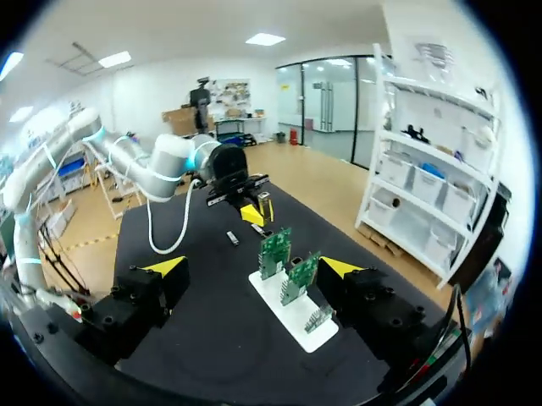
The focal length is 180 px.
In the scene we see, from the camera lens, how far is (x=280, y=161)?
3.326 meters

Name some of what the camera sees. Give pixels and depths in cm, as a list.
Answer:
- stand (299,314): 29.7 cm

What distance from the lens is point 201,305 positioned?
0.313m

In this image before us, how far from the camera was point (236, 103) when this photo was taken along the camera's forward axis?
426.2cm

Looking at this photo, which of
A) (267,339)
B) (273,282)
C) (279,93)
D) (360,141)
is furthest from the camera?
(279,93)

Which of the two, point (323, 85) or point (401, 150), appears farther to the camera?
point (323, 85)

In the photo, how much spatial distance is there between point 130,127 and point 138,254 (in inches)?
160.06

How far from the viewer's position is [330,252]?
17.55 inches

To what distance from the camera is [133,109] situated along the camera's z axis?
9.586ft

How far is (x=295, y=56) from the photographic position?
345.1 cm

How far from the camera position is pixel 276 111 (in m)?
4.950

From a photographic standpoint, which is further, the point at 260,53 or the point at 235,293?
the point at 260,53

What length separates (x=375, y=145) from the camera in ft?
4.044

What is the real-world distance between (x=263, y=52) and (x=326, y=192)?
14.452 ft

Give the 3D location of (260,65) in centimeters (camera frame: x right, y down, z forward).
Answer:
(3.1, -369.1, 403.5)

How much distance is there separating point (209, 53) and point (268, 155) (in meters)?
3.051

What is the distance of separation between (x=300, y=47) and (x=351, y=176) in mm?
3400

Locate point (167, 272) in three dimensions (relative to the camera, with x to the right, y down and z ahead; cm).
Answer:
(-4.8, 4.0, 7.8)
